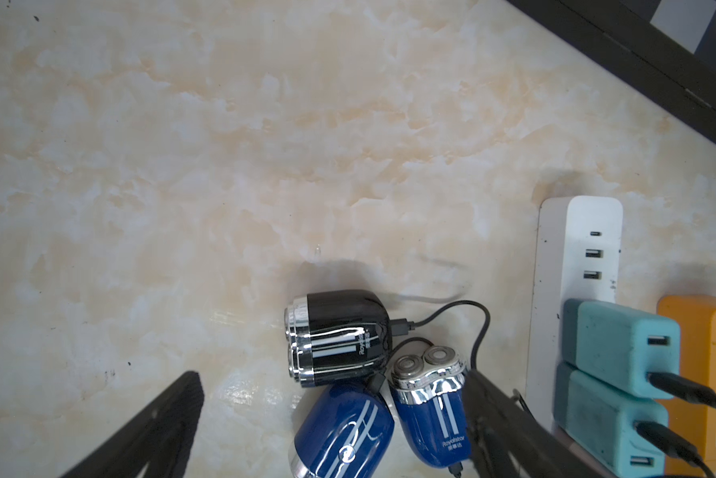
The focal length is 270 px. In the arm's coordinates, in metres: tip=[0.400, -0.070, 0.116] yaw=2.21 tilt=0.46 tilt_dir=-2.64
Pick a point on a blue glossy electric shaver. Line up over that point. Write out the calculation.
Blue glossy electric shaver: pixel (432, 400)
Spot straight below the gripper: (325, 319)
Gap right in the image ~ 0.067 m
Gap up in the image ~ -0.050 m
Image right, in the arm's axes = (cos(yaw), sin(yaw)) = (cos(2.21), sin(2.21)) = (-0.597, 0.803)
Image up, in the arm's axes = (-sin(yaw), cos(yaw)) = (-0.803, -0.597)
Move = gap right * image right + gap up * image up = 0.067 * (-0.597, 0.803) + (-0.050) * (-0.803, -0.597) = (0.000, 0.084) m
Goal = tip + move = (0.400, -0.070) + (0.000, 0.084) = (0.400, 0.014) m
Length of the move = sqrt(0.000**2 + 0.084**2) = 0.084 m
Lined up already (within 0.02 m)? 0.084 >= 0.02, so no
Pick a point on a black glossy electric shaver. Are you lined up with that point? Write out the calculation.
Black glossy electric shaver: pixel (339, 338)
Spot straight below the gripper: (325, 319)
Gap right in the image ~ 0.008 m
Gap up in the image ~ -0.011 m
Image right, in the arm's axes = (cos(yaw), sin(yaw)) = (cos(2.21), sin(2.21)) = (-0.597, 0.803)
Image up, in the arm's axes = (-sin(yaw), cos(yaw)) = (-0.803, -0.597)
Move = gap right * image right + gap up * image up = 0.008 * (-0.597, 0.803) + (-0.011) * (-0.803, -0.597) = (0.004, 0.013) m
Goal = tip + move = (0.400, -0.070) + (0.004, 0.013) = (0.404, -0.057) m
Length of the move = sqrt(0.004**2 + 0.013**2) = 0.014 m
Lined up (within 0.02 m)? 0.014 < 0.02, so yes
